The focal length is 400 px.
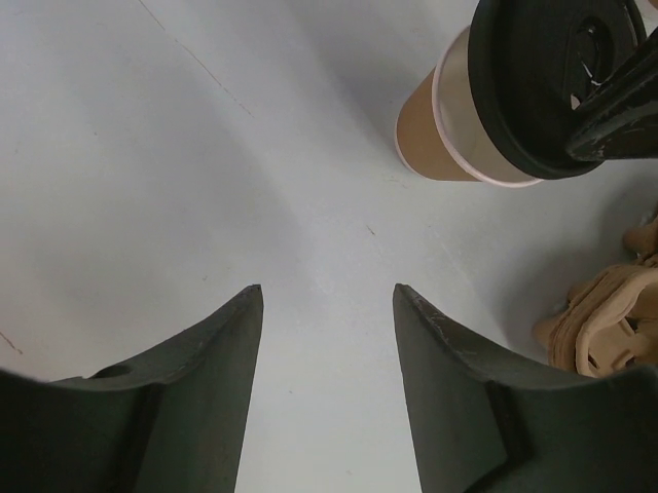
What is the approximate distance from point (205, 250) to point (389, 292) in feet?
0.425

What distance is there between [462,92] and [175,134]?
17.3 cm

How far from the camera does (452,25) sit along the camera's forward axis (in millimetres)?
286

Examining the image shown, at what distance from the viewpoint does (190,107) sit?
25.2 cm

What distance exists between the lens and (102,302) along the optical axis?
0.248m

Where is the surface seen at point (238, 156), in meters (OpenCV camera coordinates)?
(-0.061, -0.060, 0.260)

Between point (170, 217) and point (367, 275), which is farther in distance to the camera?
point (367, 275)

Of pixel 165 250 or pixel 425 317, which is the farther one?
pixel 165 250

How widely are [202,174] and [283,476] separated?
0.214 metres

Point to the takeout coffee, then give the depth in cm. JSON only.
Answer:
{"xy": [513, 92], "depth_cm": 15.1}

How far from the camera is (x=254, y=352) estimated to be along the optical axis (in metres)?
0.139

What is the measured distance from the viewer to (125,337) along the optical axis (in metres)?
0.252

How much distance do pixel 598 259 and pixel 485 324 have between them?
112 millimetres

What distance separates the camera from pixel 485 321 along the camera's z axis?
305 millimetres

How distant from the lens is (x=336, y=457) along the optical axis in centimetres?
28.6

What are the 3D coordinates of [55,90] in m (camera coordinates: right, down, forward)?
(-0.164, -0.094, 0.235)

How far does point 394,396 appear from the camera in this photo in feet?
0.960

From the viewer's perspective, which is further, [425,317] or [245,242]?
[245,242]
